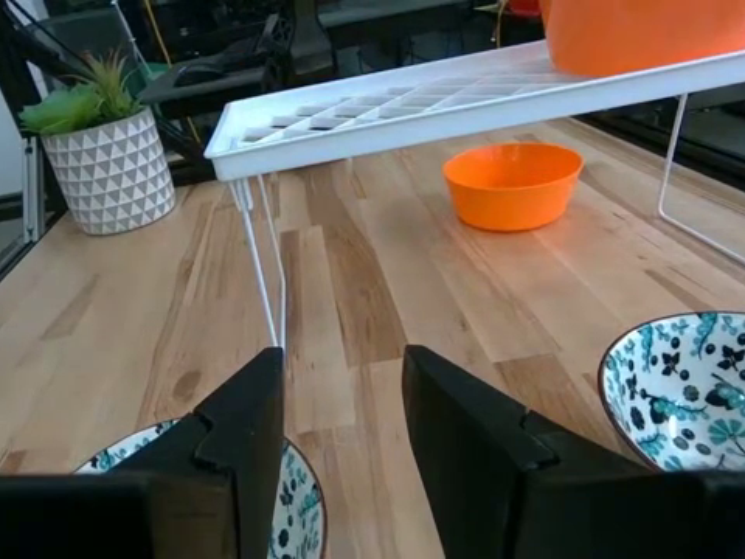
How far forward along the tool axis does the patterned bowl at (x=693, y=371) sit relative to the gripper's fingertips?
Approx. 107 mm
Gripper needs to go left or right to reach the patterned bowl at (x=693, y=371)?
Right
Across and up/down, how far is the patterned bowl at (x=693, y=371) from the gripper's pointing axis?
174 mm to the right, 67 mm down
